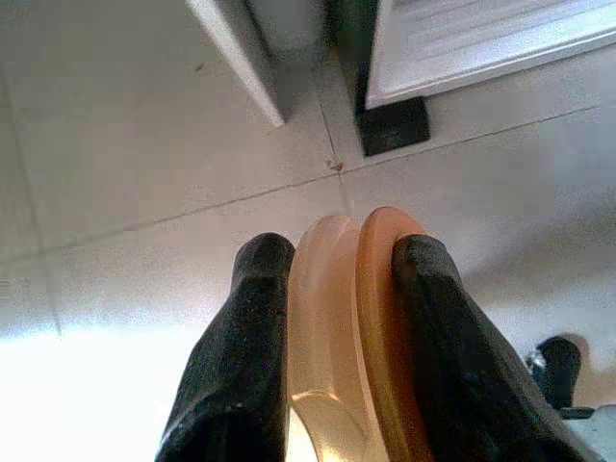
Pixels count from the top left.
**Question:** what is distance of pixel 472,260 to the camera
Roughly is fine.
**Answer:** about 61 cm

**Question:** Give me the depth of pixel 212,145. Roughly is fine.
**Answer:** about 63 cm

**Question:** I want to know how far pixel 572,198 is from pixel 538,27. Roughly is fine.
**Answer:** about 26 cm

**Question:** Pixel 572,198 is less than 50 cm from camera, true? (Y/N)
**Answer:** N

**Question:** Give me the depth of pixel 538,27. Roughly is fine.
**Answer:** about 52 cm

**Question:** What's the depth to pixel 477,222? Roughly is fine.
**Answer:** about 61 cm

